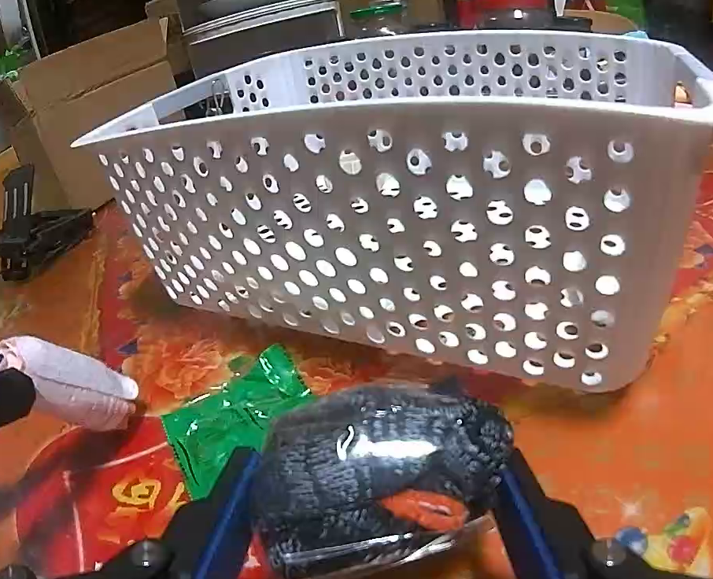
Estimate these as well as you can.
[request] Checking: how far is the green packet near (233, 421) from my camera right now?
[reply] 0.200 metres
[request] Along the viewing direction, how far away is the spot at pixel (37, 535)?
[reply] 0.168 metres
[request] Verify: the spot at pixel (696, 532) has smaller depth from the camera than the spot at pixel (490, 389). Return a boolean.
[reply] True
[request] Distance from camera: which is greater, the spot at pixel (248, 318) or the spot at pixel (574, 486)?
[reply] The spot at pixel (248, 318)
[request] Out of the spot at pixel (388, 513) and the spot at pixel (160, 484), which one is the farther away?
[reply] The spot at pixel (160, 484)
